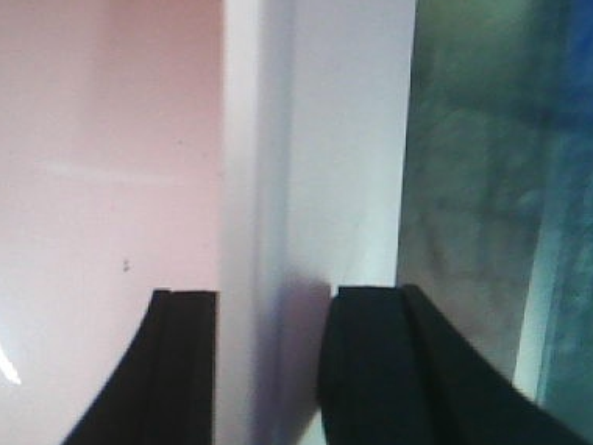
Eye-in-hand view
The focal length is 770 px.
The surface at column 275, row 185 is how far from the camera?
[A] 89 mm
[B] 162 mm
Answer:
[A] 89 mm
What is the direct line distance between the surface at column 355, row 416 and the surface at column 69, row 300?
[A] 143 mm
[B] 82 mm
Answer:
[A] 143 mm
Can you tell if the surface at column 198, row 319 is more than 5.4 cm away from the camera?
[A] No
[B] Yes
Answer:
[B] Yes
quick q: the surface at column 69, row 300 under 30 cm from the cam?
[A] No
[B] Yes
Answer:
[B] Yes
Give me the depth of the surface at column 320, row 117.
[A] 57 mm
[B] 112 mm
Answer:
[B] 112 mm
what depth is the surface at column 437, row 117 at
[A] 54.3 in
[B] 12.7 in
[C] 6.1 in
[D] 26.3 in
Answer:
[B] 12.7 in
